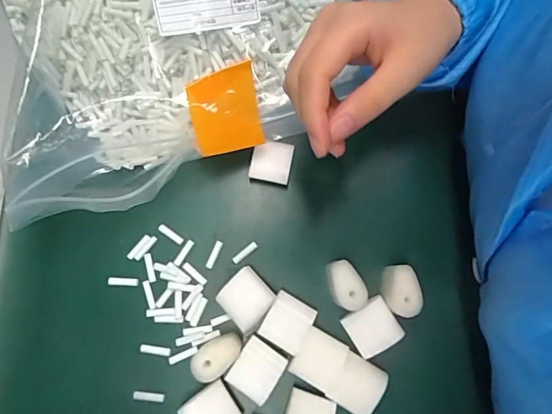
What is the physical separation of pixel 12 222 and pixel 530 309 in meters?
0.316

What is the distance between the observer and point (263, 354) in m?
0.335

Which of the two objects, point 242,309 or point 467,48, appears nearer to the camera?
point 467,48

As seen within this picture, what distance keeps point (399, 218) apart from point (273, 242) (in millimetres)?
106

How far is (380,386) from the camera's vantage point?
0.326 meters

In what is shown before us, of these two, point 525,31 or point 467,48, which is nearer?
point 525,31

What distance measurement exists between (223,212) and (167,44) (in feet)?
0.475

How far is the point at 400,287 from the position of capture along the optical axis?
1.069ft

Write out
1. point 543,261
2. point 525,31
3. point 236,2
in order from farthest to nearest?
point 236,2 > point 525,31 > point 543,261

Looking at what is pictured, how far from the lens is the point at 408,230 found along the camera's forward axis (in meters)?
0.358

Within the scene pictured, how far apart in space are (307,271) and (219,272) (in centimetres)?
7.0

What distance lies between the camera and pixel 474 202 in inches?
11.25

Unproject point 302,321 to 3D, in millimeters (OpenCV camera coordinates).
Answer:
(20, 85, 338)

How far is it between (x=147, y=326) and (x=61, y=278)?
81mm

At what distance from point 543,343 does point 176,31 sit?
30.5 cm

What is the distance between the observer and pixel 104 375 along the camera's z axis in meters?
0.346

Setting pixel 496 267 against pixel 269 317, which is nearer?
pixel 496 267

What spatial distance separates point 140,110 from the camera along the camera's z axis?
14.29 inches

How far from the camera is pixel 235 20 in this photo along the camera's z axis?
12.76 inches

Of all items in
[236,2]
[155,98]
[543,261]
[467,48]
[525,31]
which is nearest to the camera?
[543,261]

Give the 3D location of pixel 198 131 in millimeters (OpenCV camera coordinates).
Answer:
(-58, -58, 322)

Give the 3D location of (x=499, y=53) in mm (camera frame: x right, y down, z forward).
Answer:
(140, -96, 263)

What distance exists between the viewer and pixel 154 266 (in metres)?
0.354
